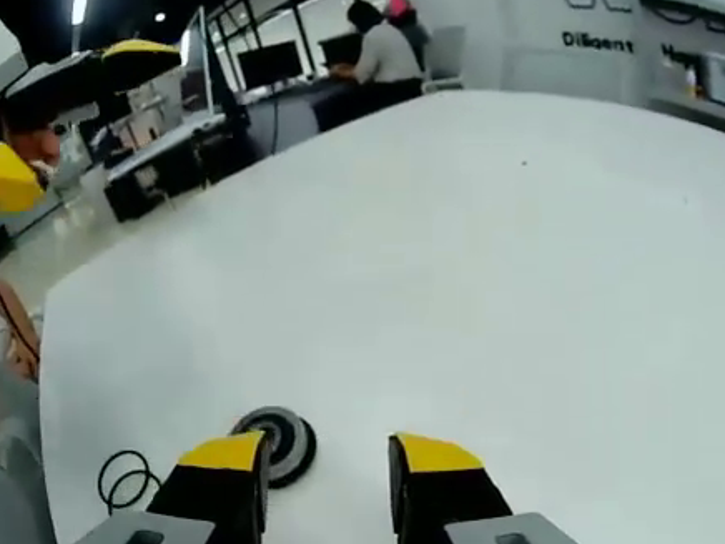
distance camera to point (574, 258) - 24.4 cm
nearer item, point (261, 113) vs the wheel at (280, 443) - the wheel at (280, 443)
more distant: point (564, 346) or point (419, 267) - point (419, 267)
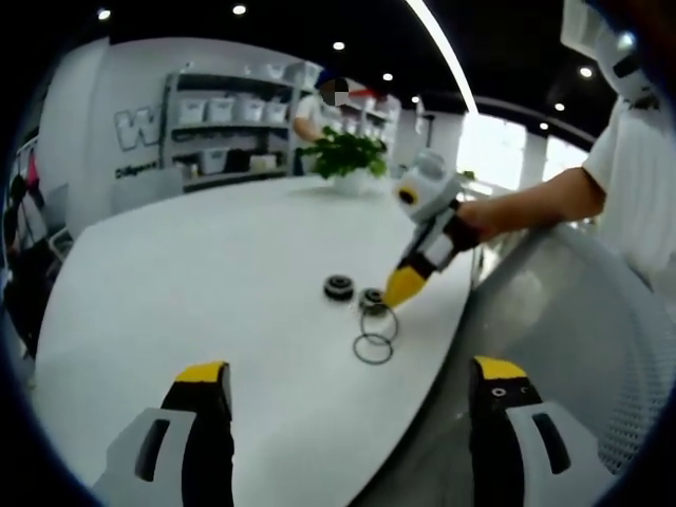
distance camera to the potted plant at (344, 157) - 85.3 cm
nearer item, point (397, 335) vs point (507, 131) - point (397, 335)
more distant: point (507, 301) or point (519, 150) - point (519, 150)
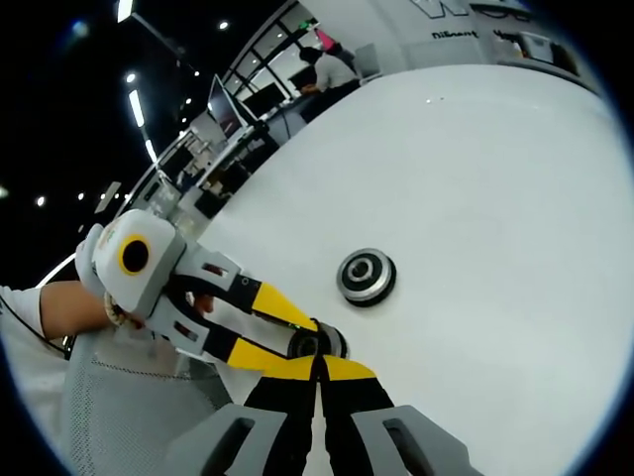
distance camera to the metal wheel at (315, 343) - 13.1 cm
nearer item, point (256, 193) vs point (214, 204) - point (256, 193)
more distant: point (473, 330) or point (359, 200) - point (359, 200)
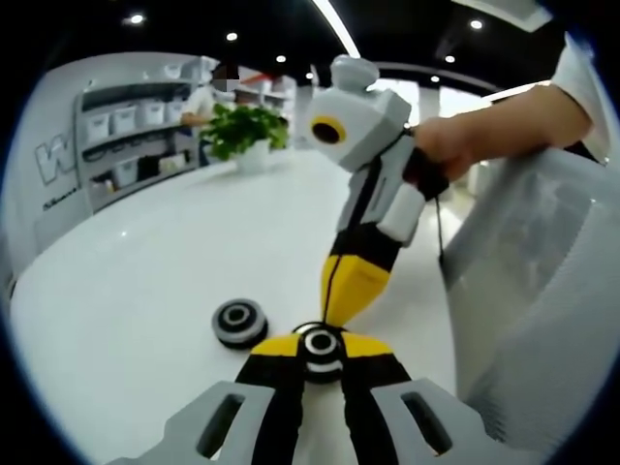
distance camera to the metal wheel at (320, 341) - 12.1 cm
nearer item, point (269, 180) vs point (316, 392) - point (316, 392)
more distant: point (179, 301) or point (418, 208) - point (179, 301)
